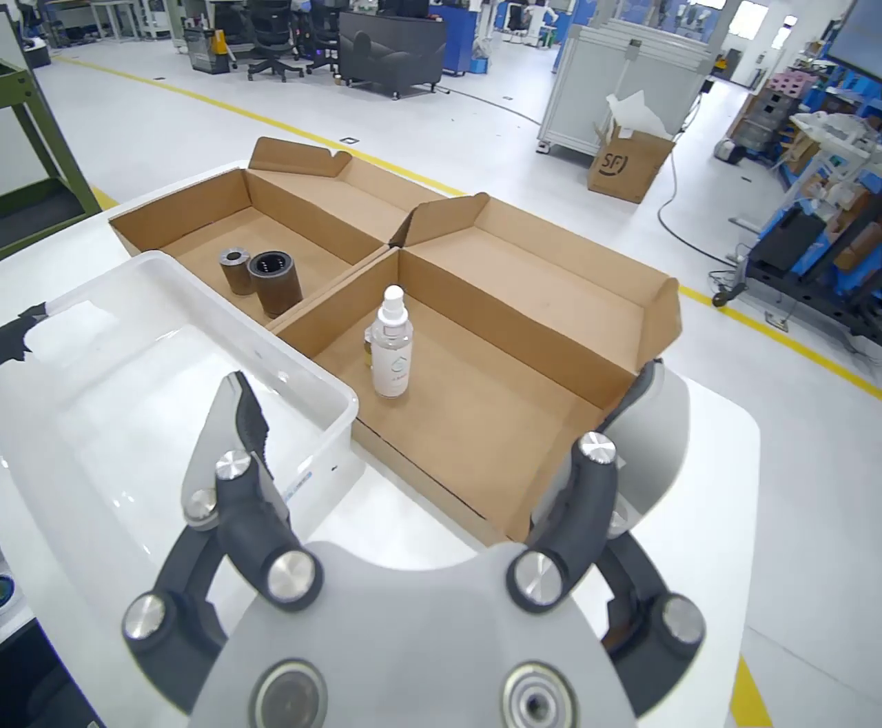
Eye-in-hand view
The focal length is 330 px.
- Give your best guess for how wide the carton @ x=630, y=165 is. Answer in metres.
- Close to 0.38 m.
